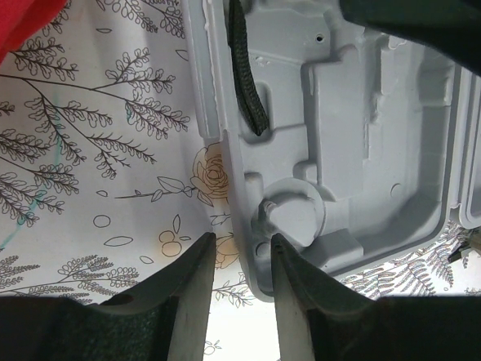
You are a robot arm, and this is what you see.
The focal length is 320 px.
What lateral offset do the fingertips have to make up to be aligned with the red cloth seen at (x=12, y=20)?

5.6 cm left, roughly.

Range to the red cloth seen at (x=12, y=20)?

About 8.0 cm.

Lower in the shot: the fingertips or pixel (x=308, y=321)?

In the shot, pixel (x=308, y=321) appears lower than the fingertips.

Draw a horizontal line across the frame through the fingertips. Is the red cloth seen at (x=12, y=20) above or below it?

In the frame, the red cloth seen at (x=12, y=20) is above the fingertips.

